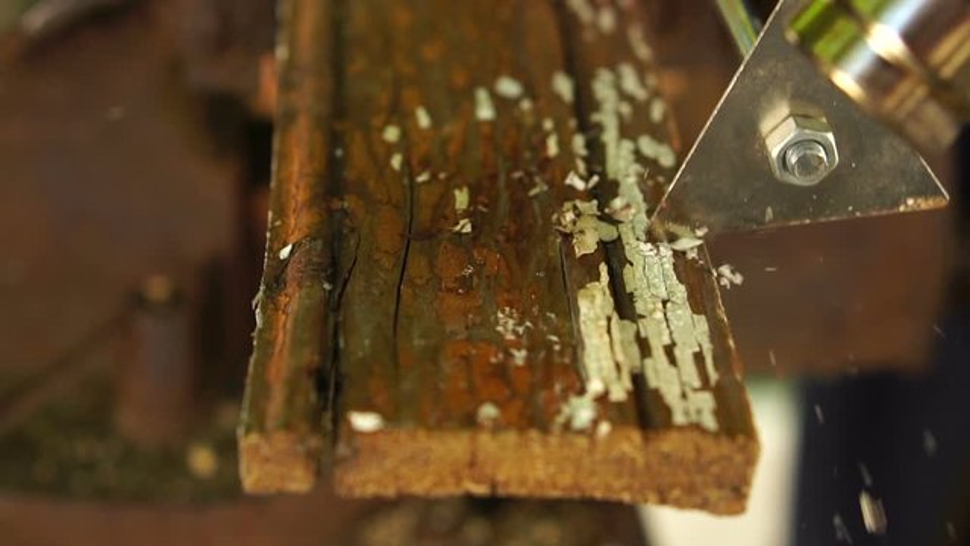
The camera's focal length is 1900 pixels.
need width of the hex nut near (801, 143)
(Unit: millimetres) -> 10 mm.
